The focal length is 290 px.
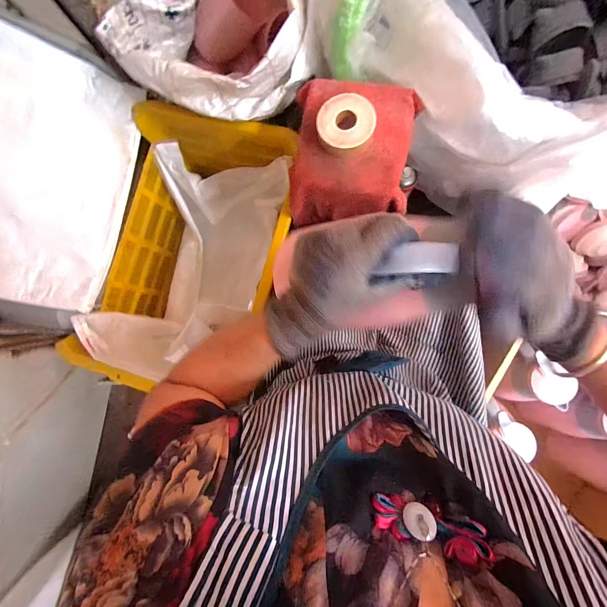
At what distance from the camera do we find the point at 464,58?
1.555ft

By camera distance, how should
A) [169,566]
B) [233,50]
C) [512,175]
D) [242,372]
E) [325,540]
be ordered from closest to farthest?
[169,566] < [325,540] < [242,372] < [512,175] < [233,50]

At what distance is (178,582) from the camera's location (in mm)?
143

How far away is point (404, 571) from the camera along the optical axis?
170mm

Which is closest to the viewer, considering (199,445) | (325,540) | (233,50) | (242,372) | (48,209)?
(325,540)

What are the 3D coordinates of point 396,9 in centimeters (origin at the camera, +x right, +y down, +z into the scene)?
(16.7, -53.3, 53.1)

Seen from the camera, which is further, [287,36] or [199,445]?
[287,36]

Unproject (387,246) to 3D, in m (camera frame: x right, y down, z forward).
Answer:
(0.062, -0.043, 0.218)

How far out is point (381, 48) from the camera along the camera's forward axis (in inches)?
22.82

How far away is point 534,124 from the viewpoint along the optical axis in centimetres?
46.7

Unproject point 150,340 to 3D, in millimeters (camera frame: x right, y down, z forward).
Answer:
(-420, 100, 801)

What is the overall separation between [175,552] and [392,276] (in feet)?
0.724

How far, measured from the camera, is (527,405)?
0.791 meters

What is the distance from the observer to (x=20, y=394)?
65.8 centimetres

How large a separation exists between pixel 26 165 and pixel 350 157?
0.763m

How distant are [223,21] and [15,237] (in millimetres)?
695

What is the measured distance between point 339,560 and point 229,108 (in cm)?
72.2

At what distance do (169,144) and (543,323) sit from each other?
0.862 meters

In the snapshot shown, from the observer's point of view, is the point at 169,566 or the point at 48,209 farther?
the point at 48,209

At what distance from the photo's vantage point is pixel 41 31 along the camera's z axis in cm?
59.0

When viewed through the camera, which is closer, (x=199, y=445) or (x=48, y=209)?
(x=199, y=445)

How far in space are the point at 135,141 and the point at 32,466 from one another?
842 millimetres

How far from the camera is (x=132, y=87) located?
708mm
